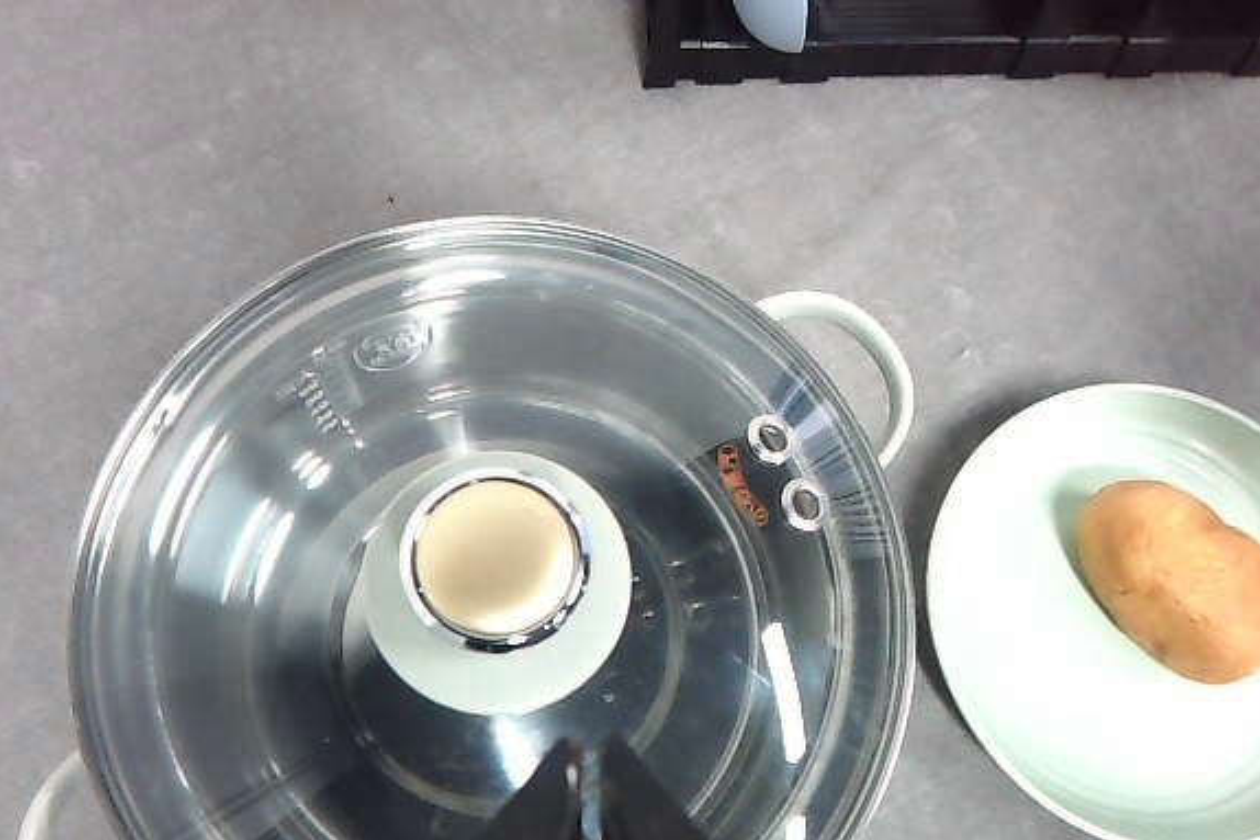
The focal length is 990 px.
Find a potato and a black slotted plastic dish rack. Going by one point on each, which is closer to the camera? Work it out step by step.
Potato: at (1182, 580), depth ≈ 40.7 cm
Black slotted plastic dish rack: at (855, 38), depth ≈ 49.2 cm
Depths: 40.7 < 49.2
Closer: potato
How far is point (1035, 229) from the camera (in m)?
0.503
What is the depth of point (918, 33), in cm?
50.1
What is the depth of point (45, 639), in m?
0.422
